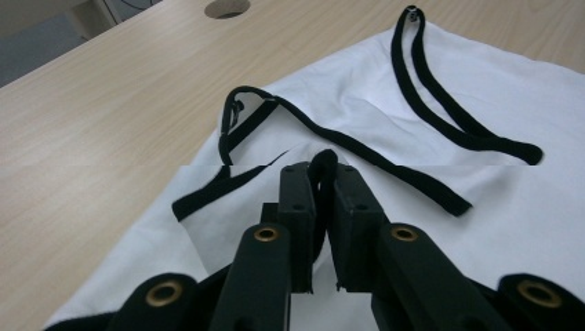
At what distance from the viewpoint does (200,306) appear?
0.199 feet

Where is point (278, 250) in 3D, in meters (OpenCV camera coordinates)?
(-0.003, 0.019, 0.066)

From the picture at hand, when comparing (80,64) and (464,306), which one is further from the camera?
(80,64)

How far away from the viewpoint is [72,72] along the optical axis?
0.28m

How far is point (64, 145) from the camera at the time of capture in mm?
227

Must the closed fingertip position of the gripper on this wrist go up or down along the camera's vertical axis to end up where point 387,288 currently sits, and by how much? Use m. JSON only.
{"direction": "down", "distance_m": 0.022}

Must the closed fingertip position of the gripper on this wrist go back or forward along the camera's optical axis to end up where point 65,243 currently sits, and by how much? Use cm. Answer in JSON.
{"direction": "forward", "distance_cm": 6.7}

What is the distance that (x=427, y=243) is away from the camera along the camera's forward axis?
0.07 metres

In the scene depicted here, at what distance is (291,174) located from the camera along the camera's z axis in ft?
0.35

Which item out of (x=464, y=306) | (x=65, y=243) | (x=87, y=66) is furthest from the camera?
(x=87, y=66)

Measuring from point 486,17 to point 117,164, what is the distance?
35.6 cm

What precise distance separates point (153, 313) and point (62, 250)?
17.0 cm

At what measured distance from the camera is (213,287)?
0.07 m

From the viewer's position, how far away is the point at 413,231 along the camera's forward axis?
0.07 meters

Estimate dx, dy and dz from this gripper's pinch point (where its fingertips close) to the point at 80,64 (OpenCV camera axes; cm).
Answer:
(-21.3, -10.5, 17.2)

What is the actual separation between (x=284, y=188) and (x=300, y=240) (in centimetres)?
1.9

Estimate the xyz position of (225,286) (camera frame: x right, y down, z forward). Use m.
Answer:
(-0.013, 0.023, 0.057)

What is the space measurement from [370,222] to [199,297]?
4.4cm

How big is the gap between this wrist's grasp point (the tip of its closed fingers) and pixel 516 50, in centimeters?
26.0

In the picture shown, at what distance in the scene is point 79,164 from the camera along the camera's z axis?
215mm

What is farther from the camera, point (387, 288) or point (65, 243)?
point (65, 243)

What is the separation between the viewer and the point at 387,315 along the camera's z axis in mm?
69

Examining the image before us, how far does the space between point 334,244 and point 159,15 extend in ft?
1.13

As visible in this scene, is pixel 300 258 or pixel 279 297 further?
pixel 300 258

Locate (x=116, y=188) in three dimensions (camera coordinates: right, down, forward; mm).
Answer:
(-119, 15, 201)

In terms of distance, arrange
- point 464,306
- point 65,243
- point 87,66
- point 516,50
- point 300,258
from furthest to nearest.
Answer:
point 87,66 > point 516,50 > point 65,243 > point 300,258 > point 464,306

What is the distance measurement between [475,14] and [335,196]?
31.0 cm
